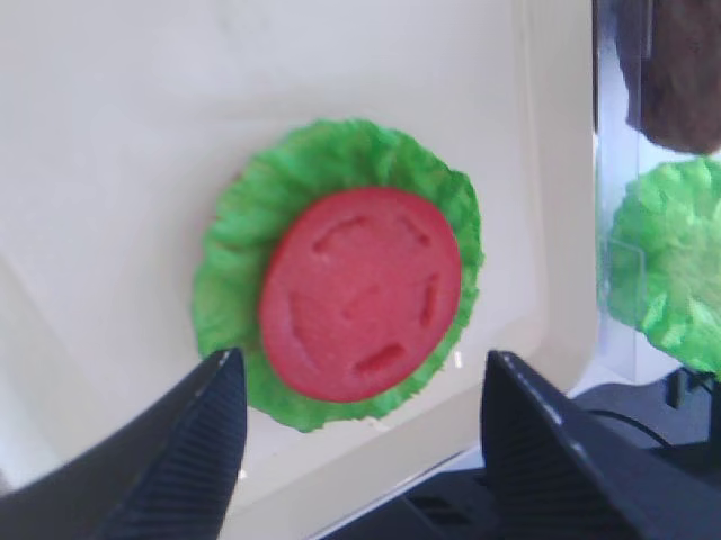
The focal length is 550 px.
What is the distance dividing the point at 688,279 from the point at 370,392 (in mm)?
177

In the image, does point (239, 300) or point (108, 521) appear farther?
point (239, 300)

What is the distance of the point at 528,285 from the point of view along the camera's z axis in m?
0.279

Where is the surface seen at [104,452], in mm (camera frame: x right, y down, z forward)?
(-36, 29, 78)

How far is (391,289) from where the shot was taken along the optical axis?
19.6cm

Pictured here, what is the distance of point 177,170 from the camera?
0.186 metres

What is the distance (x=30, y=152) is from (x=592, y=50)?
198mm

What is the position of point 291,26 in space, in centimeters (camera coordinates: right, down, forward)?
(-2.4, -7.3, 18.5)

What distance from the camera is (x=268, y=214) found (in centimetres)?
18.4

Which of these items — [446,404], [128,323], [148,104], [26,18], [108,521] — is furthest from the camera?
[446,404]

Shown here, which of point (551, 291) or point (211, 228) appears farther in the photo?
point (551, 291)

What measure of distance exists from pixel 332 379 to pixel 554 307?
5.55 inches

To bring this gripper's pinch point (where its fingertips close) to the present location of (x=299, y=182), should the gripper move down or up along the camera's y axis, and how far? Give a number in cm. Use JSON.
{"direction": "up", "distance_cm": 4.9}

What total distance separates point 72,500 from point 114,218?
5.24 inches

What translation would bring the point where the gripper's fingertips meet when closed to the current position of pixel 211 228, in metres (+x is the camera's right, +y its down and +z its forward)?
(-0.049, -0.033, 0.056)

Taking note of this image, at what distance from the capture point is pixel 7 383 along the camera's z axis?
188 mm

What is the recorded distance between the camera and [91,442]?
0.208 meters

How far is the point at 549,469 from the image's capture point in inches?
3.33

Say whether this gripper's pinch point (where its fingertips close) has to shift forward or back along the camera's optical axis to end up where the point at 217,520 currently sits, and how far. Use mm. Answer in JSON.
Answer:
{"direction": "back", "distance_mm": 19}

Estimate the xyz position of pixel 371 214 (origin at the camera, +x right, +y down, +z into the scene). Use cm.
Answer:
(0.3, -1.1, 18.8)

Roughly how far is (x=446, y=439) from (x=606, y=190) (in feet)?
0.473

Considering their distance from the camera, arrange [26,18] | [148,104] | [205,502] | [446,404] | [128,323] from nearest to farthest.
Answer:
1. [205,502]
2. [26,18]
3. [148,104]
4. [128,323]
5. [446,404]

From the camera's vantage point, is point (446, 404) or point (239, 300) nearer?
point (239, 300)

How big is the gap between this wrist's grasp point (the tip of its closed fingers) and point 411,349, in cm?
8.8

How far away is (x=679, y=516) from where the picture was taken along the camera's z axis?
6.1cm

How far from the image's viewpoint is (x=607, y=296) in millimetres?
290

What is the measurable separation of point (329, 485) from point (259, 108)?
0.175 m
